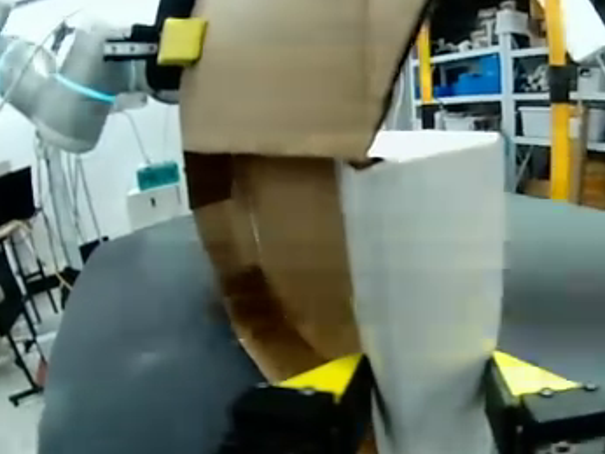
Input: i need the depth for the point at [528, 182]
Output: Approximately 257 cm.
Input: Is it the point at [541, 82] or the point at [560, 30] that's closer to the camera?
Output: The point at [560, 30].
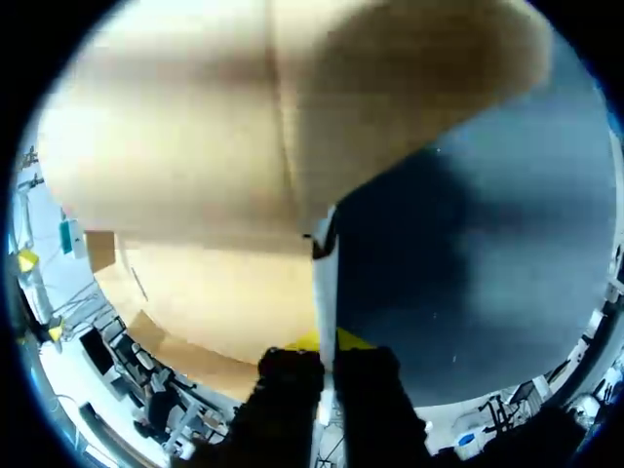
Input: i need the depth for the point at [349, 242]
Output: Approximately 13 cm.
Input: Is it the point at [445, 277] or the point at [444, 146] that's closer to the camera?
Output: The point at [444, 146].
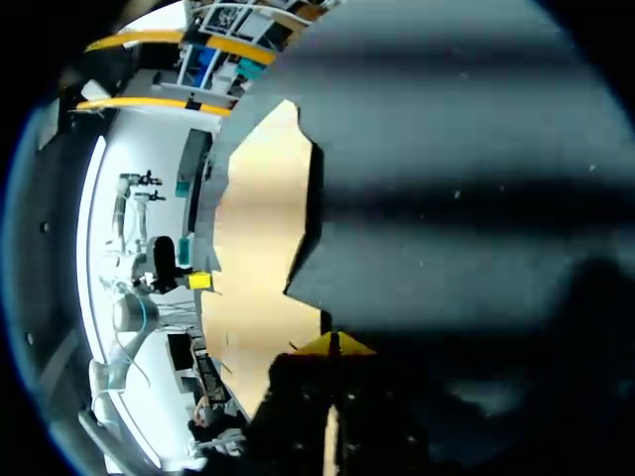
Input: i need the depth for the point at [232, 141]
Output: Approximately 33 cm.
Input: Is it the point at [385, 222] or the point at [304, 341] that's closer to the camera?
Output: The point at [385, 222].
